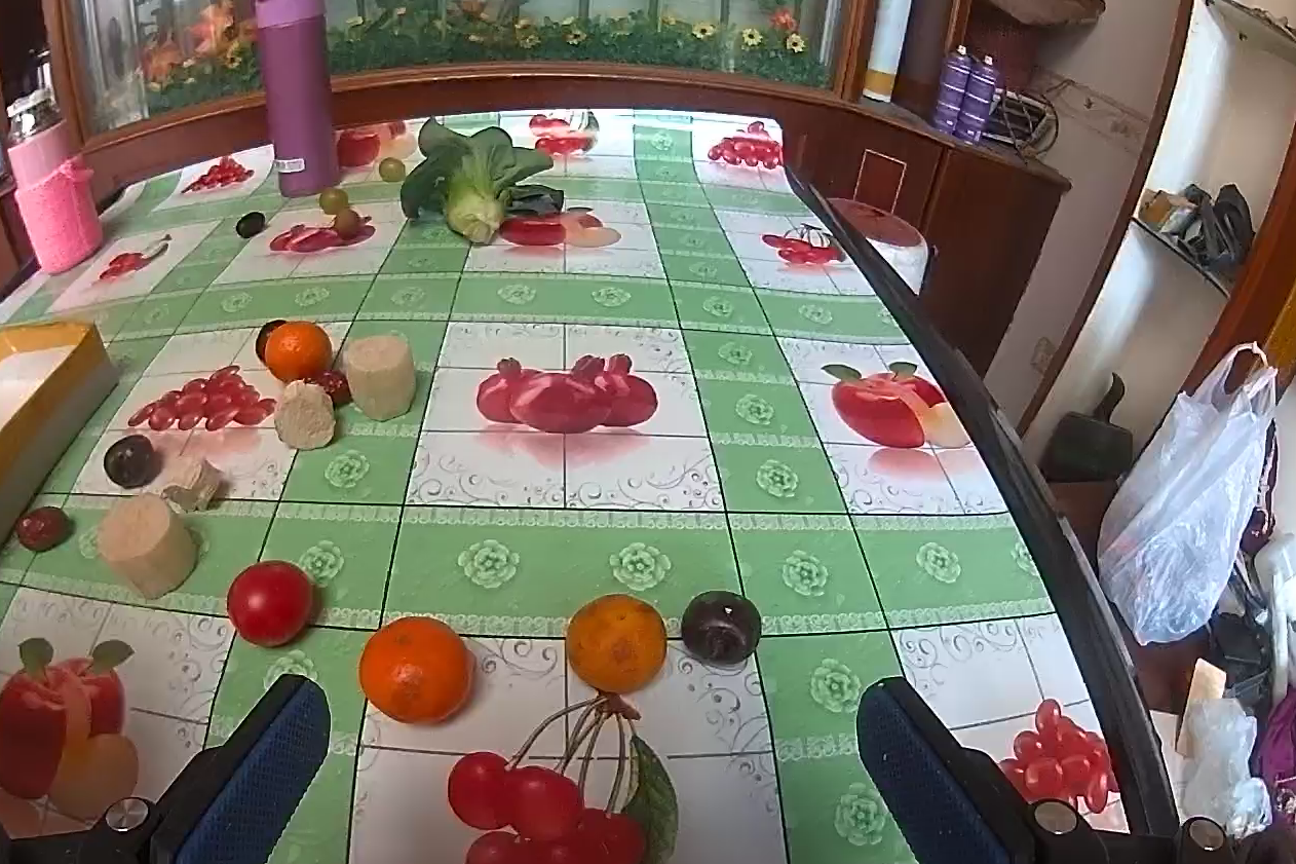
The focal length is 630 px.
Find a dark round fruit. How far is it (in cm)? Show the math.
Pixel: (717, 625)
Edges: (681, 628), (760, 628)
Size in pixels = 760 − 681 = 79 px
Physical size ≈ 2.7 cm
Distance from the camera = focal length × physical size / size in pixels = 630 × 2.7 / 79 = 21.5 cm
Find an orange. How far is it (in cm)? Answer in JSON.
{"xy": [415, 662], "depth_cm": 17.6}
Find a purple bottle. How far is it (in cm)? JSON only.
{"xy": [289, 3], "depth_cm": 36.1}
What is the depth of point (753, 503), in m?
0.265
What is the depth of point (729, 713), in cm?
19.9
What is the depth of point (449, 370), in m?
0.317
